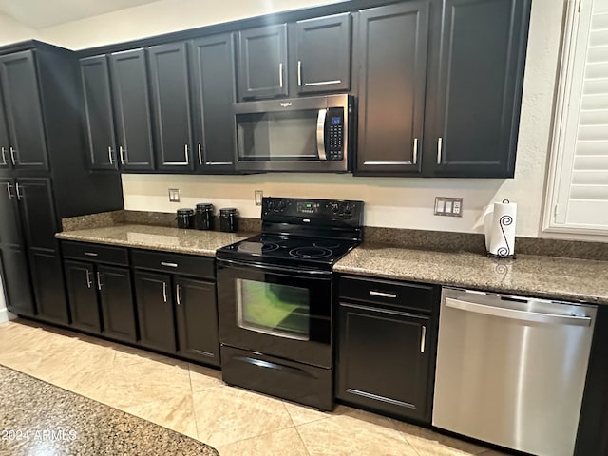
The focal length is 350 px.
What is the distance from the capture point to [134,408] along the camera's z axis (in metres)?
2.25

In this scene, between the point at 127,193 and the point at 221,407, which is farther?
the point at 127,193

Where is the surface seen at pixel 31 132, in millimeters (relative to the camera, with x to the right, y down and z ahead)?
(-2238, -785, 2912)

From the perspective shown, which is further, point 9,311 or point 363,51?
point 9,311

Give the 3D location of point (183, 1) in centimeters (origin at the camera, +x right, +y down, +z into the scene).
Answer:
(-97, -182, 284)

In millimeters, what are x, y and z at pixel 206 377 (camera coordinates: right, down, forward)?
(-699, 1074, 2541)

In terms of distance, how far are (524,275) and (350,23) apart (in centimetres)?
169

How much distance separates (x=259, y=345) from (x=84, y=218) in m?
2.06

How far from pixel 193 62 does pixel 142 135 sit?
0.75 m

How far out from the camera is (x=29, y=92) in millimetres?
2848

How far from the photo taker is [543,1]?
1.92 metres

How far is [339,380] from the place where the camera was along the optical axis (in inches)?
84.5

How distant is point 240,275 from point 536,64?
2.12 meters

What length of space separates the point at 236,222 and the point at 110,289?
1.13m

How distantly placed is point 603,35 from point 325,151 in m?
1.55

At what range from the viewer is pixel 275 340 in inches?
87.7

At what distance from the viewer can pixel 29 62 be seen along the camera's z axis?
2.79 metres

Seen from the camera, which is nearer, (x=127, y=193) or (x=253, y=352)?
(x=253, y=352)

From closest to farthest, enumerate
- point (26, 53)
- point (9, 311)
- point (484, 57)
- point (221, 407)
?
point (484, 57) < point (221, 407) < point (26, 53) < point (9, 311)

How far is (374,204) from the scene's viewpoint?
2498 mm

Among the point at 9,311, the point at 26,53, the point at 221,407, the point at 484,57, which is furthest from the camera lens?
the point at 9,311

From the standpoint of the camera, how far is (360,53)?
6.81ft

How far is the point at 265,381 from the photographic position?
7.58ft
